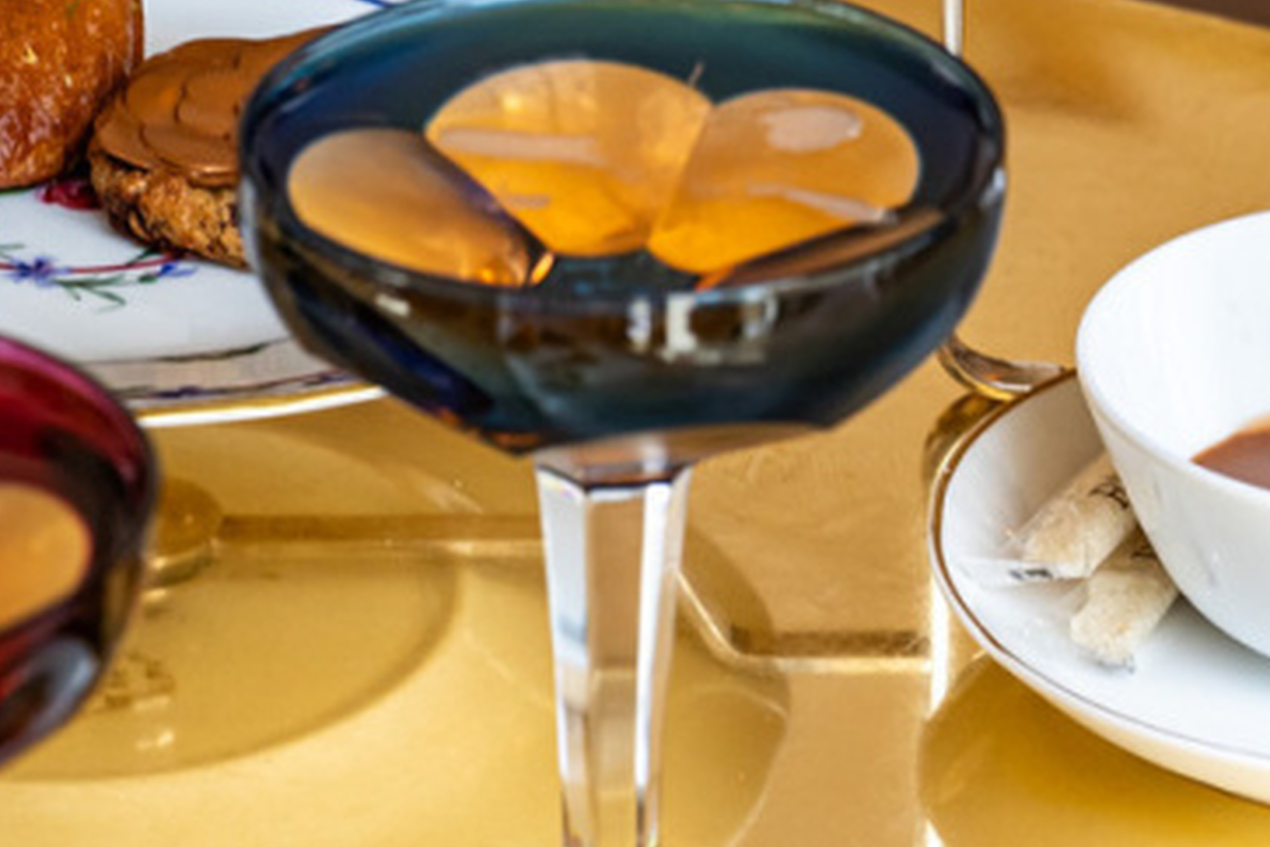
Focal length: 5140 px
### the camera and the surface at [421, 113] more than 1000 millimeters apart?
no

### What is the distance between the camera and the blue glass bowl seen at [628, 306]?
628 millimeters

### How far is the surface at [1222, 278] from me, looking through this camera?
825 millimeters

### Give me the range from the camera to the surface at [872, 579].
841 millimeters

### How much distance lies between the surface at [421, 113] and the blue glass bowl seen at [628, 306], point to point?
61 millimeters

